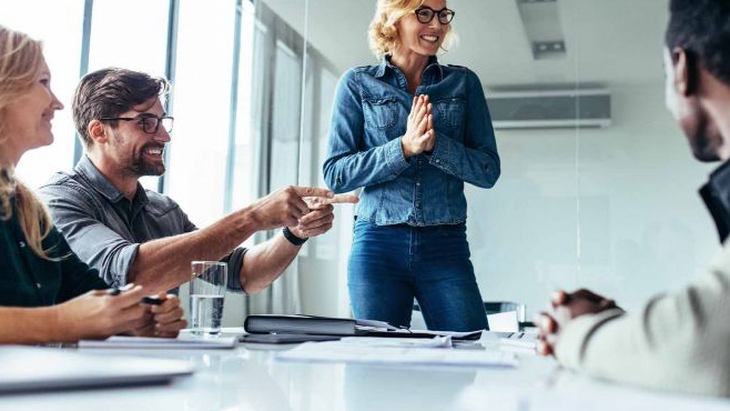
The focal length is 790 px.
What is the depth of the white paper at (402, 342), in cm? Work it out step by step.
Endpoints: (341, 341), (451, 341)
Real size ≈ 17.9 cm
Size in the image = 451 - 341 = 110 px
Depth = focal length · real size / size in the image = 790 · 17.9 / 110 = 128.6 cm
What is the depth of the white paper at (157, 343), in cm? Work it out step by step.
Endpoints: (78, 342), (238, 342)
Real size ≈ 23.9 cm
Size in the image = 238 - 78 = 160 px
Depth = focal length · real size / size in the image = 790 · 23.9 / 160 = 118.0 cm
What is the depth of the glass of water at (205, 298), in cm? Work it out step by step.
Endpoints: (209, 261), (206, 335)
Real size ≈ 13.7 cm
Size in the image = √((209 - 206)² + (335 - 261)²) = 74 px
Depth = focal length · real size / size in the image = 790 · 13.7 / 74 = 146.3 cm
